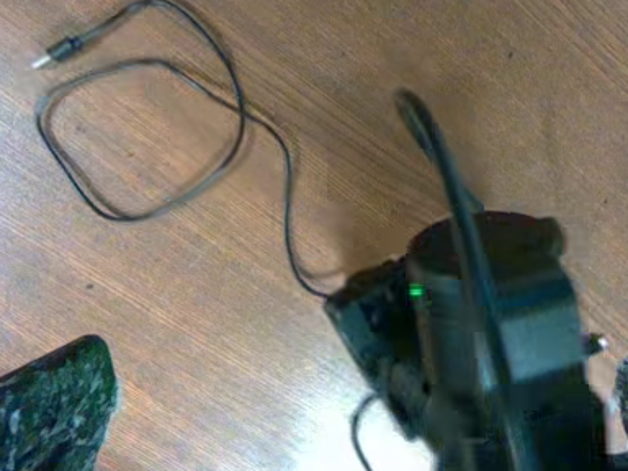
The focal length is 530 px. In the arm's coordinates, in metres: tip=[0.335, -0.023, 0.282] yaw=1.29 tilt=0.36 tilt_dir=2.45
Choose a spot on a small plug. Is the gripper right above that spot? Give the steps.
Small plug: at (64, 49)
Spot straight below the gripper: (320, 177)
Offset right in the image: about -0.168 m
Offset up in the image: about 0.087 m
Image right, in the arm's axes = (cos(yaw), sin(yaw)) = (cos(1.29), sin(1.29)) = (0.277, 0.961)
Image up, in the arm's axes = (-sin(yaw), cos(yaw)) = (-0.961, 0.277)
Move = offset right * image right + offset up * image up = -0.168 * (0.277, 0.961) + 0.087 * (-0.961, 0.277) = (-0.130, -0.137) m
Goal = tip + move = (0.335, -0.023) + (-0.130, -0.137) = (0.205, -0.160) m
Distance to move = sqrt((-0.130)^2 + (-0.137)^2) = 0.189 m
Lined up (within 0.02 m)? 0.189 >= 0.02, so no
